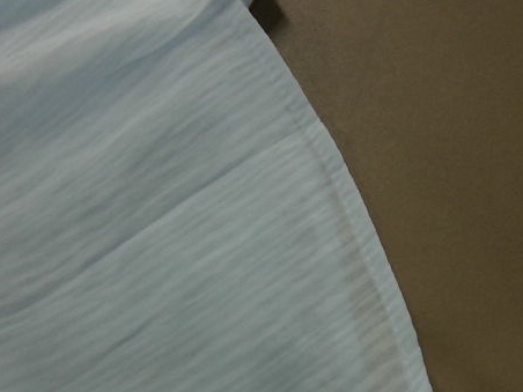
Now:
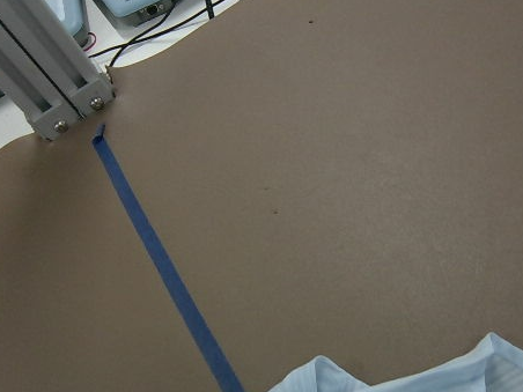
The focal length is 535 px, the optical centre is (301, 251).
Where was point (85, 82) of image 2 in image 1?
out of view
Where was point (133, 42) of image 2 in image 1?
out of view
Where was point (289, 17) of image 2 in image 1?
out of view
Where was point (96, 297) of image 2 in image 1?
out of view
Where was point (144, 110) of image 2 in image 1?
out of view
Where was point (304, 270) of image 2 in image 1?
out of view
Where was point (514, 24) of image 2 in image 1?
out of view
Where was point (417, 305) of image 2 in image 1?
out of view
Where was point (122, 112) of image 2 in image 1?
out of view
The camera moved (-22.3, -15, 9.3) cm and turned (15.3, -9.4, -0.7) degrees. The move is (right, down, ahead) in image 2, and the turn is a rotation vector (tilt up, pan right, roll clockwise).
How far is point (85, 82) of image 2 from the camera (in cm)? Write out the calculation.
In image 1: out of view, so can't triangulate
Estimated depth ≈ 40.6 cm
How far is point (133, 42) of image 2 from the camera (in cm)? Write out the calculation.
In image 1: out of view, so can't triangulate
Estimated depth ≈ 66.0 cm
